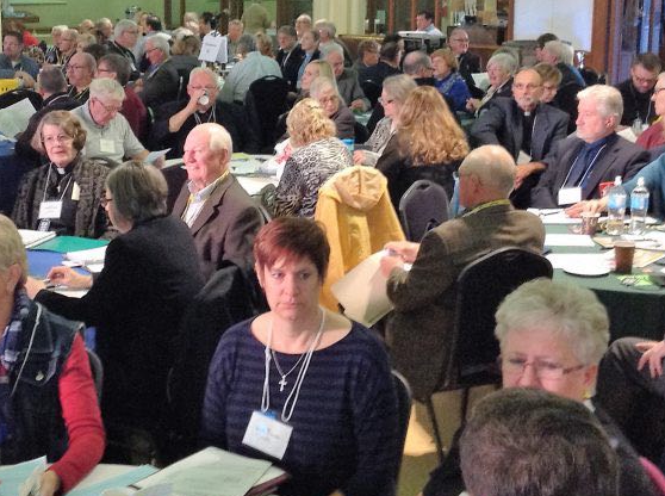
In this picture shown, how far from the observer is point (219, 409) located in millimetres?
3090

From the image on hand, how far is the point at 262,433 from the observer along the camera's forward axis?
2978 mm

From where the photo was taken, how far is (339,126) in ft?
25.8

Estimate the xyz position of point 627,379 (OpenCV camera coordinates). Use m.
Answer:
(1.04, 0.46, 4.29)

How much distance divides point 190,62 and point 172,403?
250 inches

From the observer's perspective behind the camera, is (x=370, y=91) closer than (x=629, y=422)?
No

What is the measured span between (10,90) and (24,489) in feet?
26.8

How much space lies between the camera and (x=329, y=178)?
553cm

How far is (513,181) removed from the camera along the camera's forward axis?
4.56 m

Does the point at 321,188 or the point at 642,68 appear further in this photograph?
the point at 642,68

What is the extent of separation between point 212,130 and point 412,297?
1117 millimetres

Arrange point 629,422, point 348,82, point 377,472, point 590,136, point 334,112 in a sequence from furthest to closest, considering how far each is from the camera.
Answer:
point 348,82 > point 334,112 > point 590,136 > point 629,422 > point 377,472

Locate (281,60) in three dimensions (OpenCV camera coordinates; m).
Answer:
(-0.54, -1.99, 12.33)

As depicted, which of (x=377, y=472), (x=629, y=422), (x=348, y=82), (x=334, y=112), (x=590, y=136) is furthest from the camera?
(x=348, y=82)

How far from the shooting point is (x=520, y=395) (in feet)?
6.48

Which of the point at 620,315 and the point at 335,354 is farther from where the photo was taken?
the point at 620,315

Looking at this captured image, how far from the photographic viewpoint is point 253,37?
496 inches

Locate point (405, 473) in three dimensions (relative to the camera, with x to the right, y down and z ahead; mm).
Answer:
(293, 919, 4863)

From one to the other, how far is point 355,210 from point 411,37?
8681 mm

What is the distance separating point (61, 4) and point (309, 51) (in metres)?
7.22

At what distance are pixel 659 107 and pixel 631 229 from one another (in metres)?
1.41

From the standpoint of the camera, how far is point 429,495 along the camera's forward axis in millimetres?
2644

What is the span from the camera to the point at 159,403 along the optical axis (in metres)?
4.09
